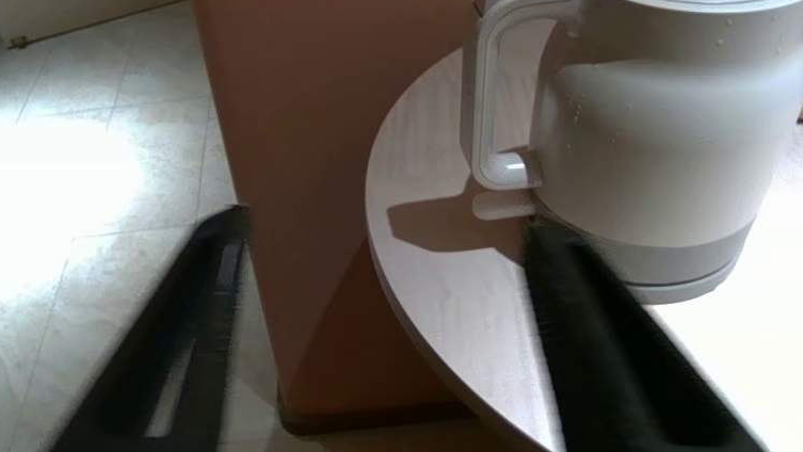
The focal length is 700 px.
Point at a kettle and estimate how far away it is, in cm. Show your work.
Location: (658, 106)
Opposite edges: (477, 19), (790, 136)
Size in pixels = √((790 - 477)² + (136 - 19)²) = 334 px
Actual size ≈ 17.4 cm
Distance = focal length × actual size / size in pixels = 700 × 17.4 / 334 = 36.5 cm
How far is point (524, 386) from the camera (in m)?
0.386
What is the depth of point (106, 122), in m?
1.939
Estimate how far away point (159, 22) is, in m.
2.301
